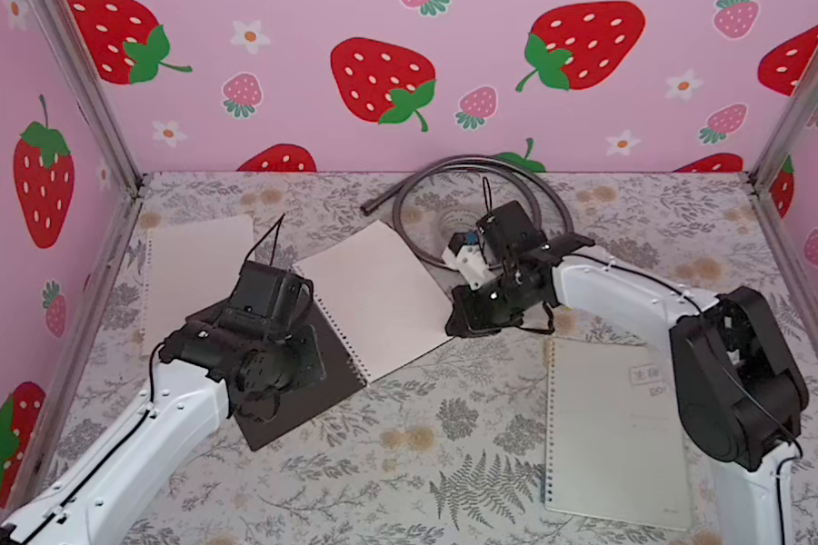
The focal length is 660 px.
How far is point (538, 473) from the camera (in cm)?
88.9
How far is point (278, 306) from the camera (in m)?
0.67
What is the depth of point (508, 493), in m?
0.87
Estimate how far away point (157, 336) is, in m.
1.03
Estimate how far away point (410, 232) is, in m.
1.15
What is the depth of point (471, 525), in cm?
84.8
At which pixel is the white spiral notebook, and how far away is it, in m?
(596, 443), 1.008 m
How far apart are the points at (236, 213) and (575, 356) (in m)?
0.63
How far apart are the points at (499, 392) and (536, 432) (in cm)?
7.7
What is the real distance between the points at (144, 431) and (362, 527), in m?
0.43
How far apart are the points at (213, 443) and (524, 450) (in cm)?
42.8
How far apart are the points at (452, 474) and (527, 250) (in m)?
0.33
